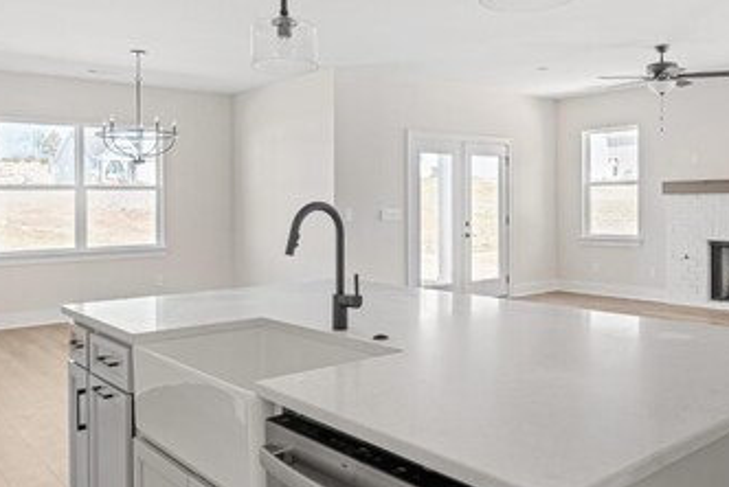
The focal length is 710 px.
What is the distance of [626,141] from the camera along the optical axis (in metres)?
8.57

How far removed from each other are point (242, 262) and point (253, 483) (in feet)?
24.1

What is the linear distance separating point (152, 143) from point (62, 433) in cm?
485

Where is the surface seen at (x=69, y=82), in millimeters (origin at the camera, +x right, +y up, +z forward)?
(-3055, 1702, 8011)

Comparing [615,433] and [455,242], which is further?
[455,242]

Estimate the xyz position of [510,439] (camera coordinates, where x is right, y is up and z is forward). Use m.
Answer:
(0.23, -0.30, 1.08)

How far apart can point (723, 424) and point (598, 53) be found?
6.00 meters

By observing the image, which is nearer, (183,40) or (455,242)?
(183,40)

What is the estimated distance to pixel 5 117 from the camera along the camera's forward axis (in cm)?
768

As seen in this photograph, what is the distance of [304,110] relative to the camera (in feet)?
25.3

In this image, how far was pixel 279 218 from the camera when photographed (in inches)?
316

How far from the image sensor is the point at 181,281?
8.74 m

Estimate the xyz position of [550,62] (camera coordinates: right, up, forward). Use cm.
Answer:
(188, 183, 699)

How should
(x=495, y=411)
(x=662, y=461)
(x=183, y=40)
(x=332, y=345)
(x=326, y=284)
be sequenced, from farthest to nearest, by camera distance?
(x=183, y=40) → (x=326, y=284) → (x=332, y=345) → (x=495, y=411) → (x=662, y=461)

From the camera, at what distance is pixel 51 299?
7959mm

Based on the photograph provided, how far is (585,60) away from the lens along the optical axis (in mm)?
6824

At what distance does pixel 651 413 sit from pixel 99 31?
18.9 feet

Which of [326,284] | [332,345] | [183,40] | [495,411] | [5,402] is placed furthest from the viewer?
[183,40]

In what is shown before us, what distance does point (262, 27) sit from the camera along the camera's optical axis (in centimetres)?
281

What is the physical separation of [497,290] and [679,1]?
4.66 meters

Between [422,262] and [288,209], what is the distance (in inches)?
62.3

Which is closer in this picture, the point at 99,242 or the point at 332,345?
the point at 332,345

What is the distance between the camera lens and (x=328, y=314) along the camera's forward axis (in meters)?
2.39
